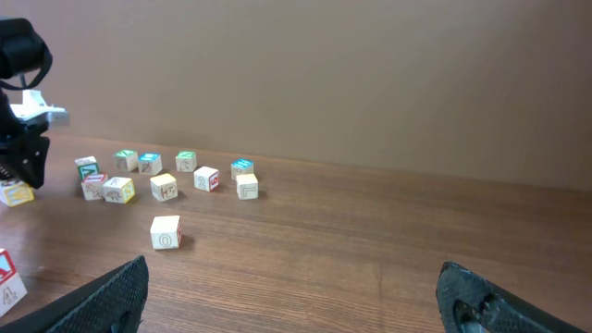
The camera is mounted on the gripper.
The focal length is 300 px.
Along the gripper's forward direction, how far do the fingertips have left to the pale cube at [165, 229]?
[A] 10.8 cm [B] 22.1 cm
B
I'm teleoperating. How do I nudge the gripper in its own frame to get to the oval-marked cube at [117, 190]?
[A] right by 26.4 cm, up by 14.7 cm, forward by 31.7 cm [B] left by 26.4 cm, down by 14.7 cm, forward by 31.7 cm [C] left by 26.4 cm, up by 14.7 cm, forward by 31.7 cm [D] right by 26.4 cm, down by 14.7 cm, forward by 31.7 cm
B
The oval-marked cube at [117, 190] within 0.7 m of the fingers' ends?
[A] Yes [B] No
A
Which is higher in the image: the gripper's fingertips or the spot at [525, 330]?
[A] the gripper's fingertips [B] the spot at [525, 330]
A
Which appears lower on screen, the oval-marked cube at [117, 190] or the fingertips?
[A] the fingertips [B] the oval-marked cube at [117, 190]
A
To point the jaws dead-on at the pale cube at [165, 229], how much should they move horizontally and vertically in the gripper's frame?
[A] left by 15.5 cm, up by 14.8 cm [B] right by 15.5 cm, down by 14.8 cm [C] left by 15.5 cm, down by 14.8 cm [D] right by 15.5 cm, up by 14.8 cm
C
